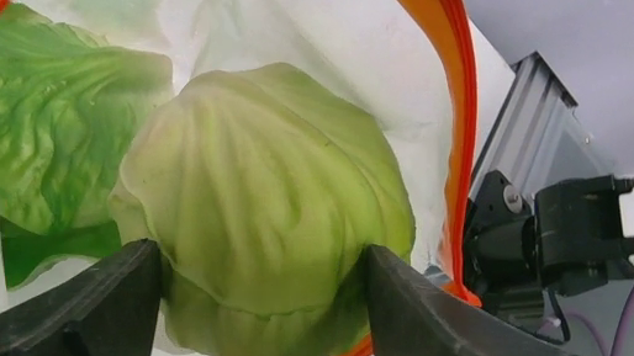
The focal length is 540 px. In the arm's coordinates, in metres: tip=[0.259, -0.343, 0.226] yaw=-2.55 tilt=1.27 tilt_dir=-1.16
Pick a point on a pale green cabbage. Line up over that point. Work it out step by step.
Pale green cabbage: pixel (267, 189)
Where the gripper would land: (261, 252)
Gap right in the picture ≈ -0.011 m
Gap up in the picture ≈ 0.010 m
Picture right, in the arm's axes = (cos(yaw), sin(yaw)) = (cos(-2.55), sin(-2.55)) = (-0.830, -0.558)
Picture up, in the arm's axes = (-sin(yaw), cos(yaw)) = (0.558, -0.830)
Move = gap right × picture right + gap up × picture up = -0.011 × (-0.830, -0.558) + 0.010 × (0.558, -0.830) = (0.015, -0.002) m
New position = tip + move = (0.259, -0.343) + (0.015, -0.002) = (0.274, -0.345) m
Length of the move = √(0.015² + (-0.002)²) = 0.015 m
Lined up to begin with (within 0.02 m)? 0.015 < 0.02, so yes
